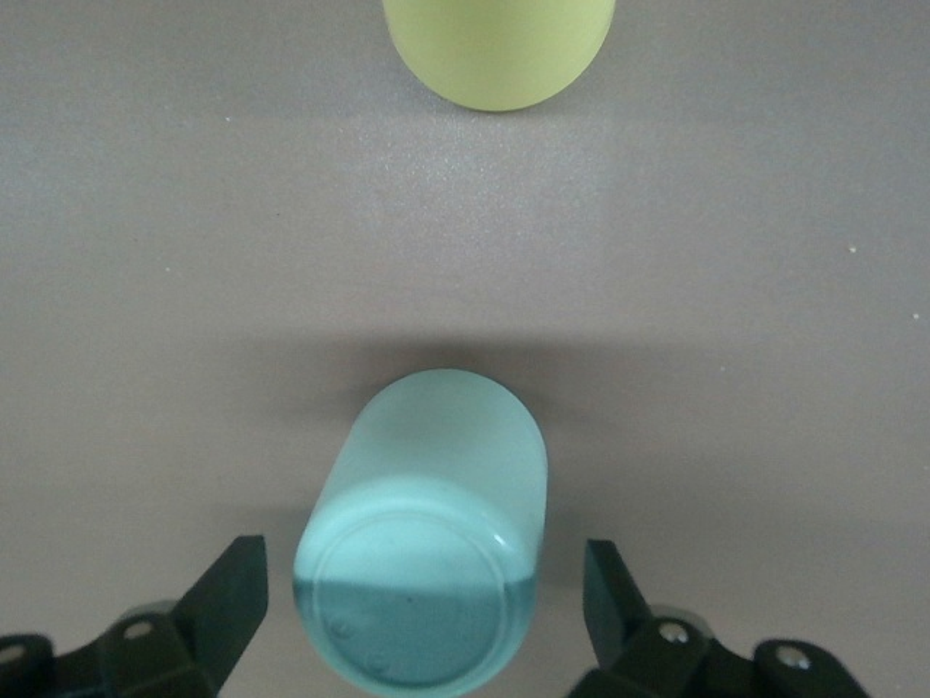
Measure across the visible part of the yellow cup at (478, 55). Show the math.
True size ≈ 6.1 cm
Edge pixels: (401, 55), (595, 55)
Size in the image = 595 - 401 = 194 px
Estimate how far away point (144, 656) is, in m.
0.100
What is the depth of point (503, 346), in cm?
19.8
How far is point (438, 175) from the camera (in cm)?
19.1
